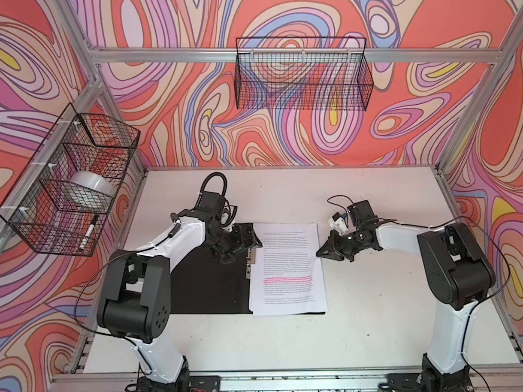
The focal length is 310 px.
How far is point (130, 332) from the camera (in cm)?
48.0
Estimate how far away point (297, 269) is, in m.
0.957
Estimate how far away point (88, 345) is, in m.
0.829
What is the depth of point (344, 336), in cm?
83.3
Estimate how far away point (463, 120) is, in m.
1.111
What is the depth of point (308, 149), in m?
1.227
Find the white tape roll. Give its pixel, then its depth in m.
(87, 189), 0.708 m
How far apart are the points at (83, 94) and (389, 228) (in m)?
0.905
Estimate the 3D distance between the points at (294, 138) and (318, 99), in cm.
18.0
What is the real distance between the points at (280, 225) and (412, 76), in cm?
64.6
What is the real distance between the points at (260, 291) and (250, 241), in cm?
17.2
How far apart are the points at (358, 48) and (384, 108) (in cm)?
24.6
